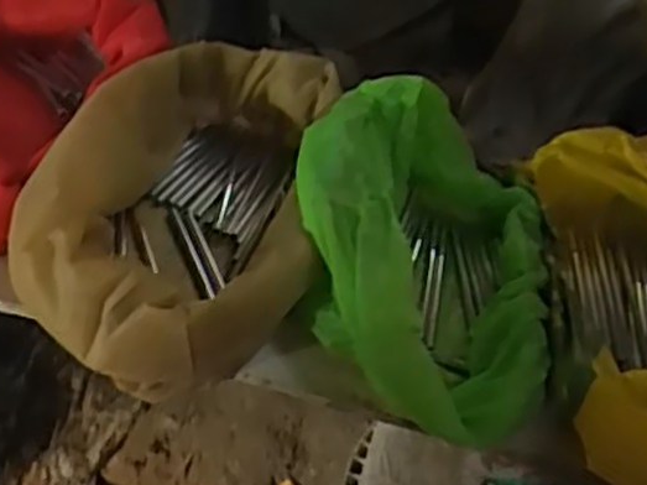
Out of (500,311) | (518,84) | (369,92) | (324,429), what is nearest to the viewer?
(500,311)

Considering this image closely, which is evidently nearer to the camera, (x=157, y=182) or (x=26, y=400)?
(x=157, y=182)

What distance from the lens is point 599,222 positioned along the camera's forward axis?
69.7cm

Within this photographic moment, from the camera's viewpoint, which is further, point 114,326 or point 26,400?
point 26,400

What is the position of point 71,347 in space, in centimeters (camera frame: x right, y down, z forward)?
(-14.1, 5.8, 51.1)

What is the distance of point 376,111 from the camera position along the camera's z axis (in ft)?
2.064

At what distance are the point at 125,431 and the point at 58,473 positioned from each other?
8.1 cm

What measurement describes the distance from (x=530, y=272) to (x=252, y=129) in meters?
0.238

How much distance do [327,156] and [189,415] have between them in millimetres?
433

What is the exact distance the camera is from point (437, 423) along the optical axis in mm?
534

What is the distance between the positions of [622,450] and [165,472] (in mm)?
505

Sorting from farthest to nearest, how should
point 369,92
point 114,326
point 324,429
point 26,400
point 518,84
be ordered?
point 518,84 > point 26,400 > point 324,429 > point 369,92 > point 114,326

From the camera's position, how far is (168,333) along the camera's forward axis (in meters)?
0.493

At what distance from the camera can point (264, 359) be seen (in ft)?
1.815

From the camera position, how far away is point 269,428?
92.9 cm

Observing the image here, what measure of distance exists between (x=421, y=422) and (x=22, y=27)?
44.3 centimetres

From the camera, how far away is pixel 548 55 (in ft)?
4.134

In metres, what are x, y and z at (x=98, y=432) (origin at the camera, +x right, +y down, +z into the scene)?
(-0.237, 0.199, 0.960)

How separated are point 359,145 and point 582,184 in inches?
7.48

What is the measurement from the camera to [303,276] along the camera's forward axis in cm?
54.5

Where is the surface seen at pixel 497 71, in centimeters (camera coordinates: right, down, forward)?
(25.9, -25.5, 136.6)

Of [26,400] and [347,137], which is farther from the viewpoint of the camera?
[26,400]

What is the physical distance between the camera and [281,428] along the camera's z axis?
92.7 cm
